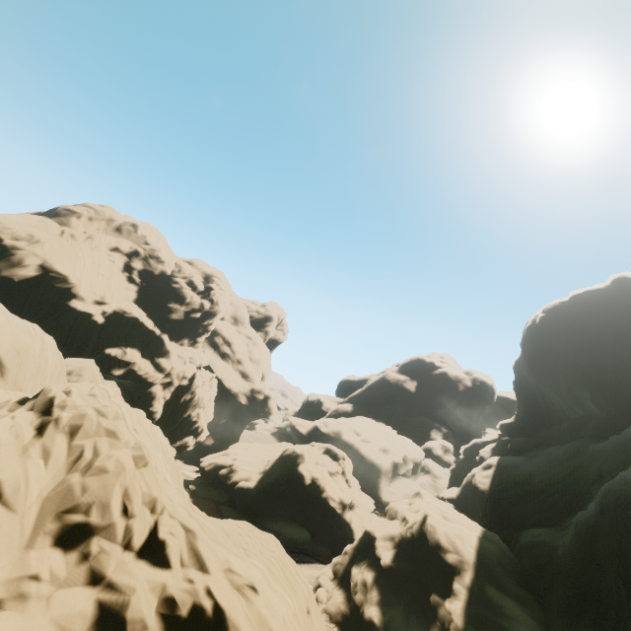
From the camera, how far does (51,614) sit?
9875mm

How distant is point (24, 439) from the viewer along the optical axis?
512 inches

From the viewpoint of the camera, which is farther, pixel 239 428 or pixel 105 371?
pixel 239 428

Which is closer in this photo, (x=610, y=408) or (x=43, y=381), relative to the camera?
(x=43, y=381)

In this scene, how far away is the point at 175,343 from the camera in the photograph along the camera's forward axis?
190 feet

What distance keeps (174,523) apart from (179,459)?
60099 mm

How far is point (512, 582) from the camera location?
90.2 feet

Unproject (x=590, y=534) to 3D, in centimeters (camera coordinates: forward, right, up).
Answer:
(2459, 2140, -1710)

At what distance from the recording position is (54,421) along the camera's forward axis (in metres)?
14.0

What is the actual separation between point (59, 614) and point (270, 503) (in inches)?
1445

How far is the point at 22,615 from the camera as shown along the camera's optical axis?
9602mm

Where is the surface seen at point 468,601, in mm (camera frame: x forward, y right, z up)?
(24938, 12118, -22639)

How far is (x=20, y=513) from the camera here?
11023 mm

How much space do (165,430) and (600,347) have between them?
216 feet

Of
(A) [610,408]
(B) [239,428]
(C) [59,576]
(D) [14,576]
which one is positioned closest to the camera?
(D) [14,576]

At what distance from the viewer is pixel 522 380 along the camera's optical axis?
54406 millimetres

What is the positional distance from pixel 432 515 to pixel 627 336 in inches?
1265

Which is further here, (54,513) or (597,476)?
(597,476)

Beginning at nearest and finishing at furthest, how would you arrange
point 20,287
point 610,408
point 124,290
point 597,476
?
point 597,476 → point 610,408 → point 20,287 → point 124,290

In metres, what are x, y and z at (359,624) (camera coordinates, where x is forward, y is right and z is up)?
(27.25, 3.79, -26.70)

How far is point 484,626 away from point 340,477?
2585 centimetres

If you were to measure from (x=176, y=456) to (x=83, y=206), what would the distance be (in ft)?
166

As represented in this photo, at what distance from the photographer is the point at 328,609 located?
29.0 metres
